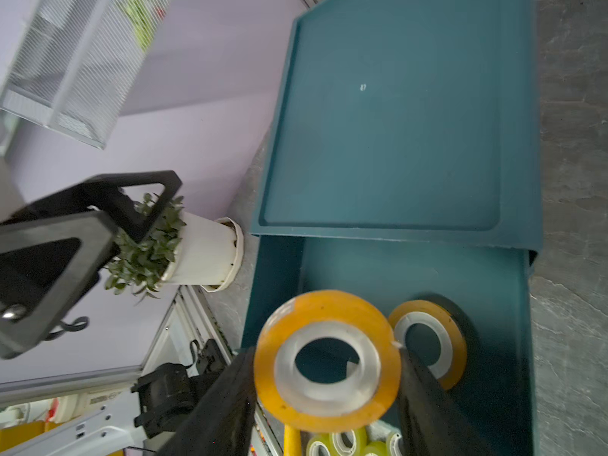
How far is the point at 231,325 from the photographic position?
55.2 centimetres

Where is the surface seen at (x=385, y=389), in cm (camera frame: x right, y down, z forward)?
(2.8, 5.2, 8.7)

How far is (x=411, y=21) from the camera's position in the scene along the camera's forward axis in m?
0.152

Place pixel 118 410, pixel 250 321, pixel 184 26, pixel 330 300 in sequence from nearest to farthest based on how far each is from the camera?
pixel 330 300, pixel 250 321, pixel 118 410, pixel 184 26

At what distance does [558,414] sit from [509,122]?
27.4 cm

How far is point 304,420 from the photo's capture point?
0.092 meters

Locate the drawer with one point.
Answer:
(411, 268)

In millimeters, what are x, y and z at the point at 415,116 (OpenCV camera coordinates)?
(63, -58, 137)

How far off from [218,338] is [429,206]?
0.557m

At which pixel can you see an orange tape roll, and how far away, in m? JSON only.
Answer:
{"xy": [328, 306], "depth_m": 0.083}

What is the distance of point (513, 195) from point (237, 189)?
652mm

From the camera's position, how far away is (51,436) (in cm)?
36.6

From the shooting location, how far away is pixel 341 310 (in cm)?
8.3

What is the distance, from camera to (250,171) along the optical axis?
0.632 metres

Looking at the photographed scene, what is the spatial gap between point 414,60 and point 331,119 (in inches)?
2.38

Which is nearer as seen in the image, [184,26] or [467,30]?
[467,30]

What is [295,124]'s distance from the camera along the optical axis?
8.10 inches

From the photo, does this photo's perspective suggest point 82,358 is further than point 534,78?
Yes

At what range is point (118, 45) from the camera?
1.119 ft
